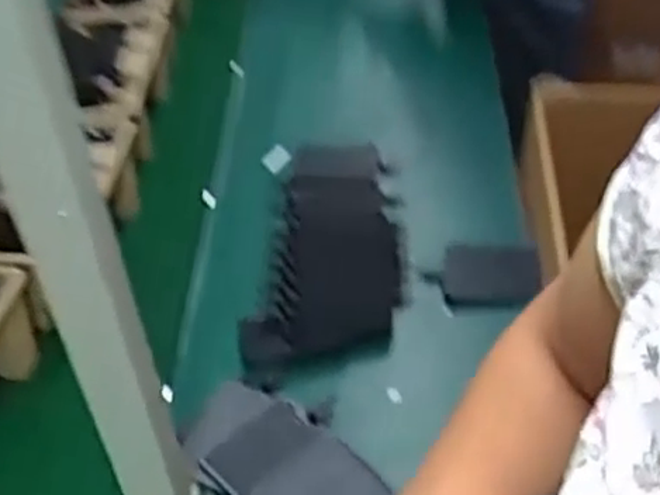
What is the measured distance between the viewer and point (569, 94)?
3.399ft

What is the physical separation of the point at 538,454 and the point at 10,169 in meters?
0.30

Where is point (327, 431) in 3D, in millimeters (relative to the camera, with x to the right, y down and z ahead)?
(-2, 156, 764)

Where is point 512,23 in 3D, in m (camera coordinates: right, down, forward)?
(0.308, -0.378, 1.502)

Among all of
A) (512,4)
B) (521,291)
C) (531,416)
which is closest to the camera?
(531,416)

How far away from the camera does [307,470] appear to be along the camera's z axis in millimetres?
725

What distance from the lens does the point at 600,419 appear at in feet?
1.00

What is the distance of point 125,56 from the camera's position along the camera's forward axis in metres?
1.09

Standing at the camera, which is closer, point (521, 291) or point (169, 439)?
point (169, 439)

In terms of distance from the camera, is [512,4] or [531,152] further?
[512,4]

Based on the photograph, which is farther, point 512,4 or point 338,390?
point 512,4

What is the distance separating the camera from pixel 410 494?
18.45 inches

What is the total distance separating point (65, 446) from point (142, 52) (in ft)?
1.61

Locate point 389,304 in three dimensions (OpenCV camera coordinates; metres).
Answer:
(0.058, 0.056, 0.876)

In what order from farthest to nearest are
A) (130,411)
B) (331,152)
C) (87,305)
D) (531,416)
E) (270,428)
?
(331,152), (270,428), (130,411), (87,305), (531,416)

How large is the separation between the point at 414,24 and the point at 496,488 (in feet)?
3.53

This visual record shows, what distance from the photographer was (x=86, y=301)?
0.54 m

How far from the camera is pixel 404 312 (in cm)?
87.0

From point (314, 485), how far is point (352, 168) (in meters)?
0.42

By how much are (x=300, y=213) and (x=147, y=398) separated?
1.287ft

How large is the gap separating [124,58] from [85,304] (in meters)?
0.61

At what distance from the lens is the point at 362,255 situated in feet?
3.01

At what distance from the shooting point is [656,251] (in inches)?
11.36
